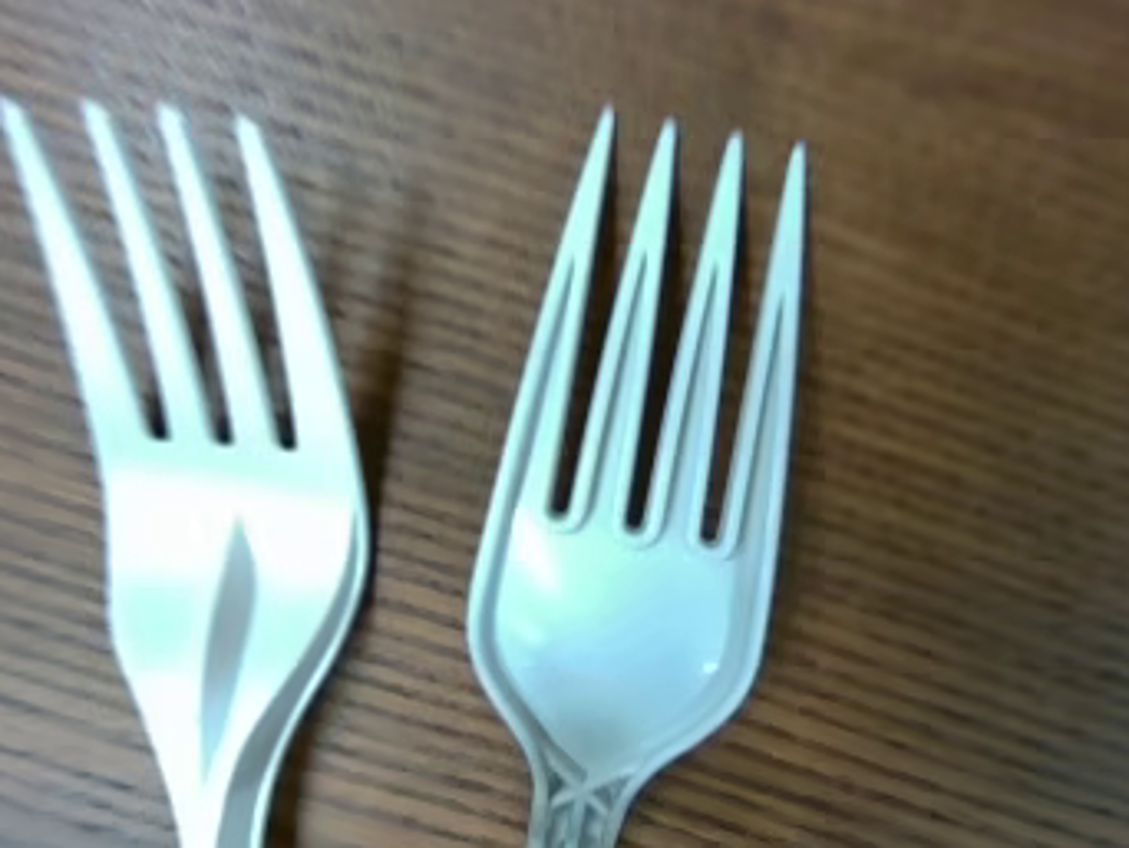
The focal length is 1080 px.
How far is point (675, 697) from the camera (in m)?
0.103
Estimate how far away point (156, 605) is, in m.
0.110
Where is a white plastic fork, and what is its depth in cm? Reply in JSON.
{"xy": [236, 509], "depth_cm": 10.7}
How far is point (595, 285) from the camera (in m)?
0.105
